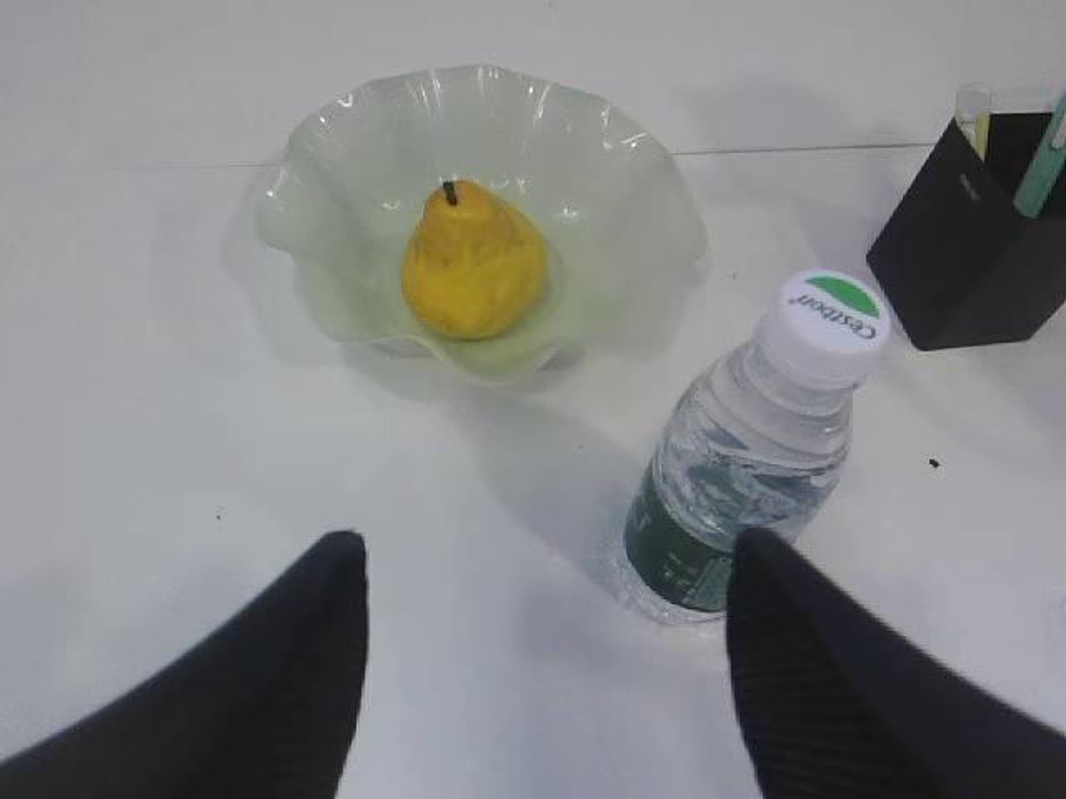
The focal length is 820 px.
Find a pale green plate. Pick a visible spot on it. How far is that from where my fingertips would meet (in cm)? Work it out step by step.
Where the fingertips would meet: pixel (552, 613), depth: about 12.0 cm
Pale green plate: pixel (605, 192), depth: about 46.2 cm
Forward = object depth - fingertip depth = 46.2 - 12.0 = 34.2 cm
Right of the fingertips: about 3.8 cm
Down from the fingertips: about -13.7 cm
Total distance = sqrt(forward^2 + right^2 + down^2) = sqrt(34.2^2 + 3.8^2 + (-13.7)^2) = 37.0 cm
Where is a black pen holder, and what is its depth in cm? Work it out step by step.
Location: (971, 273)
Opposite edges: (966, 138), (966, 345)
Size in pixels = 345 - 138 = 207 px
Actual size: about 11.2 cm
Depth = focal length * actual size / size in pixels = 820 * 11.2 / 207 = 44.4 cm
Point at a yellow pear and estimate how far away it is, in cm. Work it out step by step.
Location: (475, 267)
Opposite edges: (435, 329), (509, 204)
Size in pixels = sqrt((509 - 435)^2 + (329 - 204)^2) = 145 px
Actual size: about 6.9 cm
Depth = focal length * actual size / size in pixels = 820 * 6.9 / 145 = 39.0 cm
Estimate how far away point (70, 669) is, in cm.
31.5
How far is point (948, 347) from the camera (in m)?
0.453
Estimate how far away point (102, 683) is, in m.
0.314
